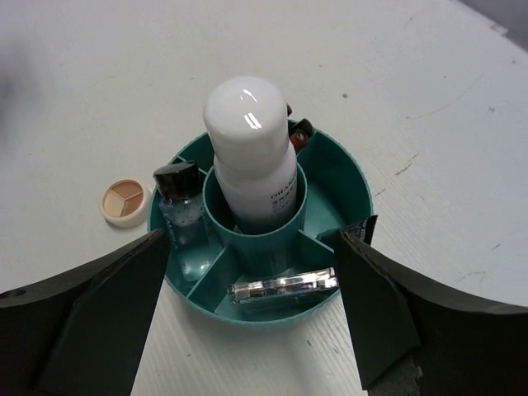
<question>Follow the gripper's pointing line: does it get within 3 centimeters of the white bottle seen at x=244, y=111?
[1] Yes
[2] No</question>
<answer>2</answer>
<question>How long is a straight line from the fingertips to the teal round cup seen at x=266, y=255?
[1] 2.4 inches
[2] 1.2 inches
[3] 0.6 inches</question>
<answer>1</answer>
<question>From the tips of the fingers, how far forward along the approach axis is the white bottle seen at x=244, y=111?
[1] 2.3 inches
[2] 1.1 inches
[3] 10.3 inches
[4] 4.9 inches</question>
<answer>2</answer>
